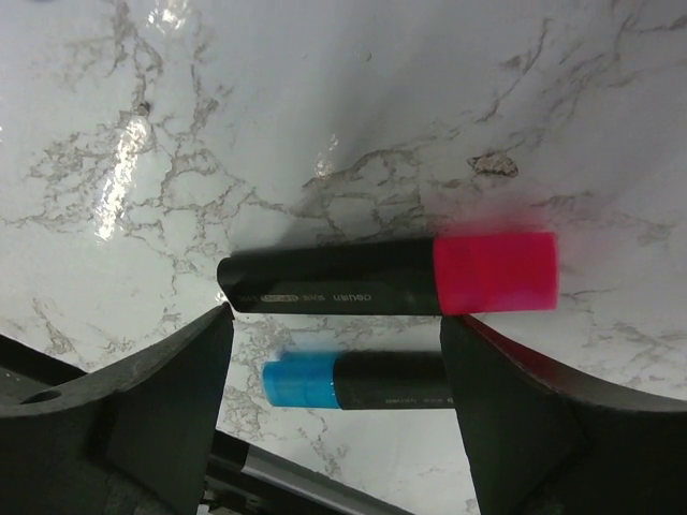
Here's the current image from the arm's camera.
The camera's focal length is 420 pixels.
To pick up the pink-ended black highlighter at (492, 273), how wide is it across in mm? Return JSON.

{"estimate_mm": 23}

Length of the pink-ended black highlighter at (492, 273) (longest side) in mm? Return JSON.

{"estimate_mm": 104}

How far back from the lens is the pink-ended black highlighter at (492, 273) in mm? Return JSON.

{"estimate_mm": 116}

